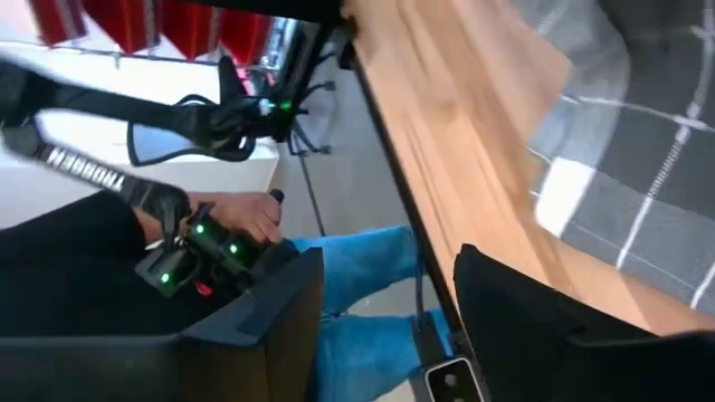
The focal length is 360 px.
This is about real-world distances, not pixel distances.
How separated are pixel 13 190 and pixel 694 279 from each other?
3317 millimetres

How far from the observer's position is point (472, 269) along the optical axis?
0.291ft

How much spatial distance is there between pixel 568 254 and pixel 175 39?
2.52 meters

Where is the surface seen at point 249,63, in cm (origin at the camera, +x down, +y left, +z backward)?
(-87.6, 68.0, -227.4)

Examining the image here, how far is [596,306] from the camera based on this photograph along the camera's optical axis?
0.21 m

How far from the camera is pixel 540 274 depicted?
0.24 metres

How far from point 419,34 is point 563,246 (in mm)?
220

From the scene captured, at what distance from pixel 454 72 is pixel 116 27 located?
2.29m

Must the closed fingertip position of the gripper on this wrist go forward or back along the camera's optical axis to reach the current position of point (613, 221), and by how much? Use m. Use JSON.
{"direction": "forward", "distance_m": 0.089}

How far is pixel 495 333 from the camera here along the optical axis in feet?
0.26

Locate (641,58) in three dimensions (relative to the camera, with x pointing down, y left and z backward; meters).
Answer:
(-0.072, -0.143, -0.180)

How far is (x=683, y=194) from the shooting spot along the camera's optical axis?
17.1 cm

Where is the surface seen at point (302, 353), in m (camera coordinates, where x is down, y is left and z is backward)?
(0.033, 0.012, -0.078)

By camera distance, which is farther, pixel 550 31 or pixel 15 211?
pixel 15 211

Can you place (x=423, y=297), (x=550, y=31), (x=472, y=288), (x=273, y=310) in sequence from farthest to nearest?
1. (x=423, y=297)
2. (x=550, y=31)
3. (x=472, y=288)
4. (x=273, y=310)

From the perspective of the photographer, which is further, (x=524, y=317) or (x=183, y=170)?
(x=183, y=170)

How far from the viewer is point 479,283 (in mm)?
85

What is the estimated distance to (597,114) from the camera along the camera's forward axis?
20.1 centimetres

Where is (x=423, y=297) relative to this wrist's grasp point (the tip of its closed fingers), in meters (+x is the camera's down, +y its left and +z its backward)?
(0.069, -0.050, -0.221)

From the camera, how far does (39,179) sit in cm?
241.7

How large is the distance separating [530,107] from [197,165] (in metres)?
3.13

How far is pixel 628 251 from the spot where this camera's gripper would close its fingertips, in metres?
0.16

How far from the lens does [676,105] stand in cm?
17.0

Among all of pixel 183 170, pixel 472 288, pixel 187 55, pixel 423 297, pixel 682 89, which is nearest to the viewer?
pixel 472 288

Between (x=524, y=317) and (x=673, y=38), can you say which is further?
(x=673, y=38)

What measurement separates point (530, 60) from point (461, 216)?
12.5 cm

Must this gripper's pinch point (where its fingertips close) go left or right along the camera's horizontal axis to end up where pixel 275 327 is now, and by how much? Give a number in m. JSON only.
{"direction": "left", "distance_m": 0.024}
